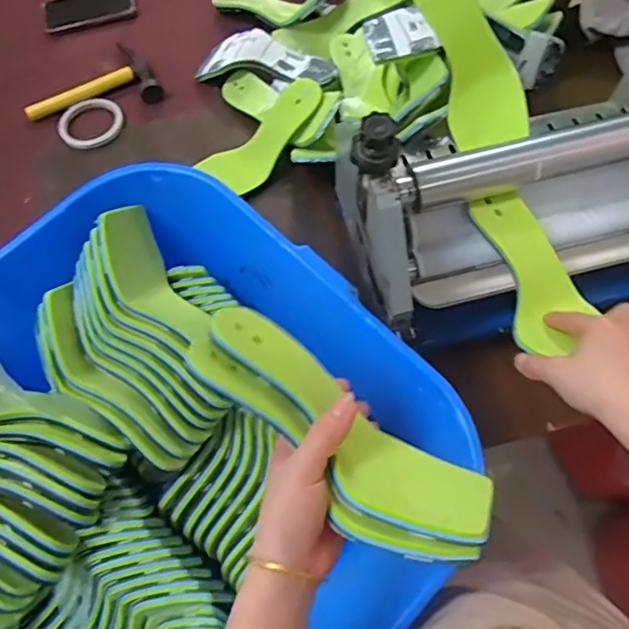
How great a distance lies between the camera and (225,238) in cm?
59.7

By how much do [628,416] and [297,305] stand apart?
32.5cm

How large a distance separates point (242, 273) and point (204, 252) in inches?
1.98

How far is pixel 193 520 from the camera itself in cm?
58.0

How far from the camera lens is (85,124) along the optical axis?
816 millimetres

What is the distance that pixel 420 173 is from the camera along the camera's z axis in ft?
1.711

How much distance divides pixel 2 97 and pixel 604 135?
845mm

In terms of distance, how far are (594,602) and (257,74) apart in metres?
0.759

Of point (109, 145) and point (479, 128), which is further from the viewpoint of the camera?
point (109, 145)

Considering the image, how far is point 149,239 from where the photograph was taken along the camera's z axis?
0.604 m

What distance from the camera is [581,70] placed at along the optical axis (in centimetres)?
83.5

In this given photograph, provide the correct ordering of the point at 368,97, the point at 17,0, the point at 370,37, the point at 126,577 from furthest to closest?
the point at 17,0
the point at 368,97
the point at 370,37
the point at 126,577

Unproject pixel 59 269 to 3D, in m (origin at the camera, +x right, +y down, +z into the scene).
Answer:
(-0.276, -0.049, 0.591)

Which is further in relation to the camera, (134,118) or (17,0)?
(17,0)

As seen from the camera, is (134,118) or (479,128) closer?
(479,128)

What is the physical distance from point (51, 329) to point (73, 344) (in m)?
0.027

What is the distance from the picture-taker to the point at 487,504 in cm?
34.0

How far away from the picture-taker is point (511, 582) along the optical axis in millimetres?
519

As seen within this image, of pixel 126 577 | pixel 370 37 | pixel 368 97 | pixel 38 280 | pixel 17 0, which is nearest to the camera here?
pixel 126 577

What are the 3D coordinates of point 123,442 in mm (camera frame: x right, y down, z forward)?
(-199, 134, 569)

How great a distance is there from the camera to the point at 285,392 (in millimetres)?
378

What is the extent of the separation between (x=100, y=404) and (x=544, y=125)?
570 mm

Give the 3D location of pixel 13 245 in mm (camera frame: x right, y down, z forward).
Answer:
(-308, -71, 559)
